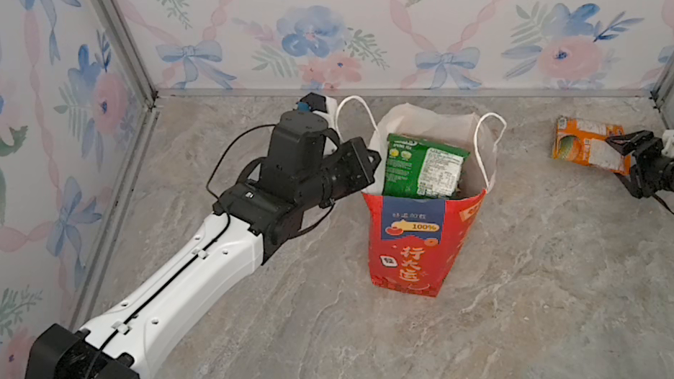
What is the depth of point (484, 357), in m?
0.862
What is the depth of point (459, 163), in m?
0.798
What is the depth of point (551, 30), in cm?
114.5
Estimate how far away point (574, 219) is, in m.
1.027
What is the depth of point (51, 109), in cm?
91.3
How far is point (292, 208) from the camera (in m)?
0.600
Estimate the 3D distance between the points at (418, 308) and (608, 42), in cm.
70.8
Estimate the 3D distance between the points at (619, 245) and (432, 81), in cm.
53.1
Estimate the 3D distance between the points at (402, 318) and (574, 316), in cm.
28.9
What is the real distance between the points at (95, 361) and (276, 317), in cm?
49.8
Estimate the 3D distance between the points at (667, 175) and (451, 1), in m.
0.519
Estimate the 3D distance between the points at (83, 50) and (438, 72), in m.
0.730
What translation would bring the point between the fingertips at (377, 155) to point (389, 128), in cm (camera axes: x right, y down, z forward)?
2.0, -4.2, 5.2
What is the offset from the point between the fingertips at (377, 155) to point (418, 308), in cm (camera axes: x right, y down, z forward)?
7.0, 26.1, 10.7
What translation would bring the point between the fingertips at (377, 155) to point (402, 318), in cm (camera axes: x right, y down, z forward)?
4.3, 27.5, 9.4
